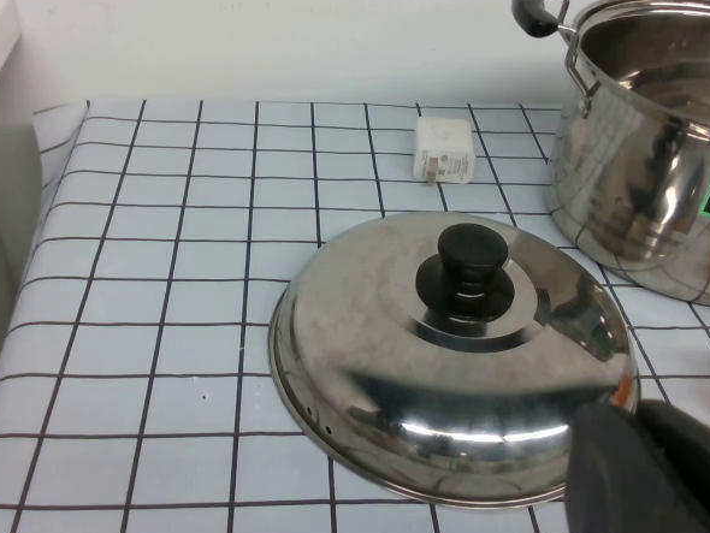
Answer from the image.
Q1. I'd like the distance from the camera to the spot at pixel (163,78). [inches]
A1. 25.7

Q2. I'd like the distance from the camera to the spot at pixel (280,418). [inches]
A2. 14.9

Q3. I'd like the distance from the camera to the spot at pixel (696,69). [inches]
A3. 22.7

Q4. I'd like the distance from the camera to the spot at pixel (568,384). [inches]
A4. 14.0

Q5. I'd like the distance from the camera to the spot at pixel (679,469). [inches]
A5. 3.5

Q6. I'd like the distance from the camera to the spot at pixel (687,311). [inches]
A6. 18.5

